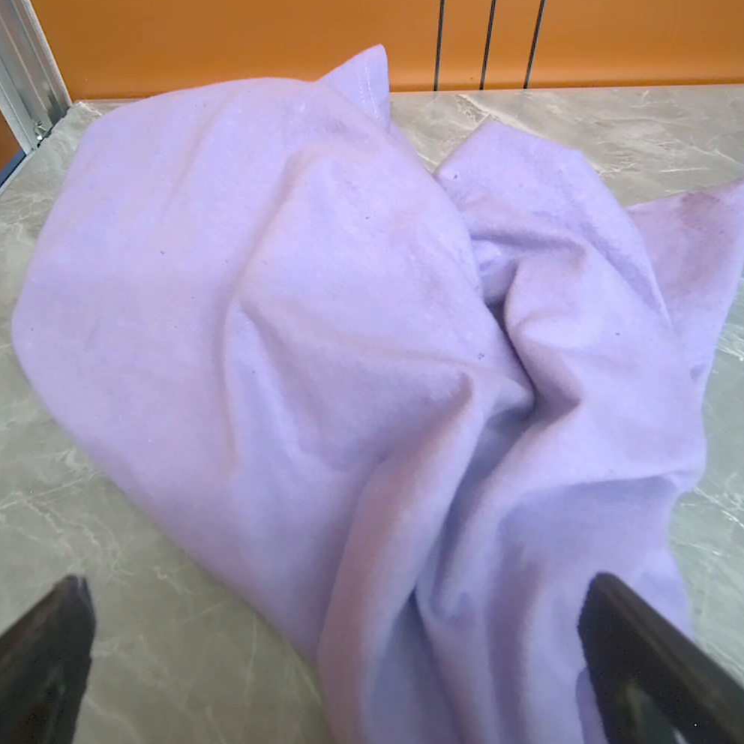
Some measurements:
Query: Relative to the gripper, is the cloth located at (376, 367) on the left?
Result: nope
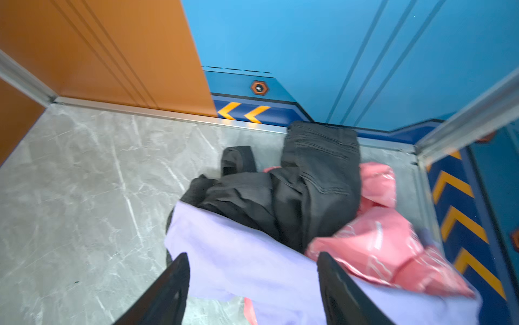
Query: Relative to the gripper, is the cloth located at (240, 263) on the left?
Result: yep
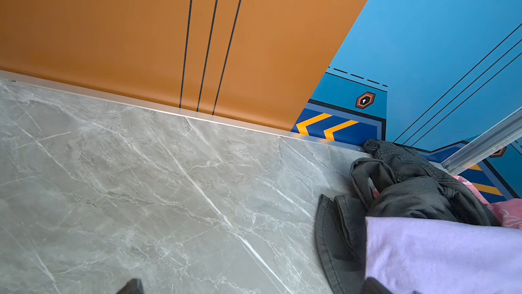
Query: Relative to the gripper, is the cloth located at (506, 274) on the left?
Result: nope
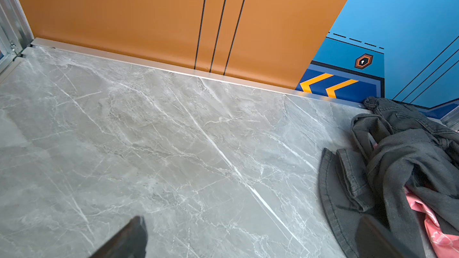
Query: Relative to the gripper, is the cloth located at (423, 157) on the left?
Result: nope
